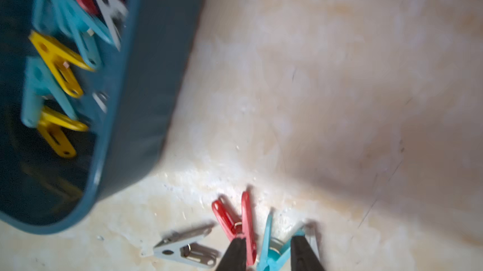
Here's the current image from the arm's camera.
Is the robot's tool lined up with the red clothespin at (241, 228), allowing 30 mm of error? no
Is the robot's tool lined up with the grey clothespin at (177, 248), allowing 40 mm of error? no
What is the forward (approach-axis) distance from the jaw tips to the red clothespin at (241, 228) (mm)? 51 mm
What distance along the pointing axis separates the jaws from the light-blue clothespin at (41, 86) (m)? 0.104 m
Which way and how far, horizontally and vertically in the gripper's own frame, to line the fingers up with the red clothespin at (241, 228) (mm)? left 25 mm; down 41 mm
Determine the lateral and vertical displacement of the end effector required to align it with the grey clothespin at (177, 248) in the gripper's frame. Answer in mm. left 81 mm; down 61 mm
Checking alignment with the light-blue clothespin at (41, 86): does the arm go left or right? left
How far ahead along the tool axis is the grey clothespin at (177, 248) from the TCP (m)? 0.048 m
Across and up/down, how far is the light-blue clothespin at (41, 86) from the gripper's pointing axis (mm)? left 199 mm; up 58 mm
